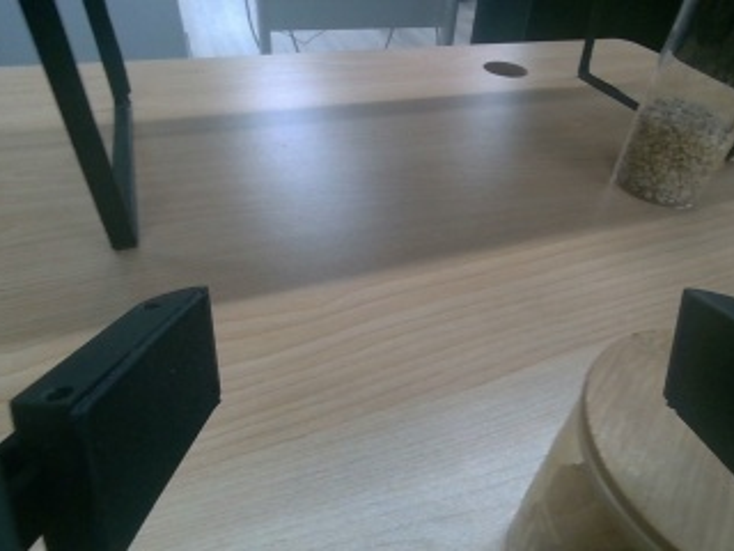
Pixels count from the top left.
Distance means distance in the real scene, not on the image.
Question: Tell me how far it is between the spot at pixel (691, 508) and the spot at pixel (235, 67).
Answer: approx. 50.8 centimetres

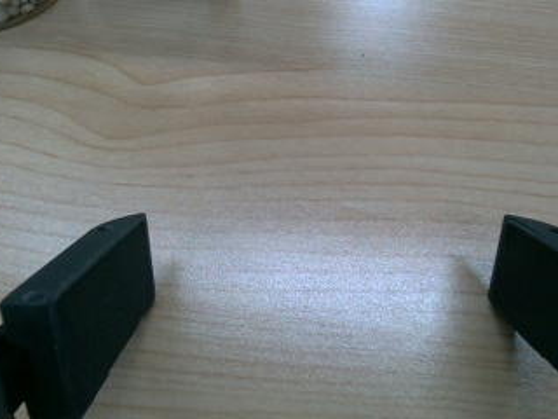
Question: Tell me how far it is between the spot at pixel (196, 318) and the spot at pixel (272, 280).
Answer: approx. 2.2 centimetres

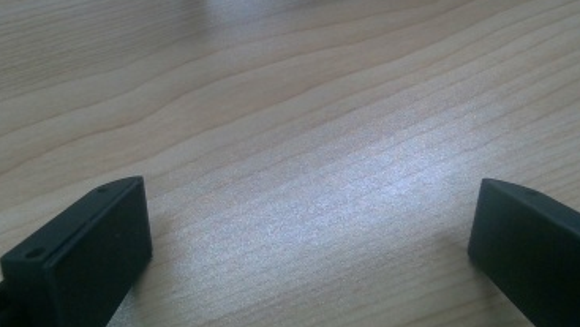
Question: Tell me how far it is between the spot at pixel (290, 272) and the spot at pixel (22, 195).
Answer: approx. 8.7 centimetres

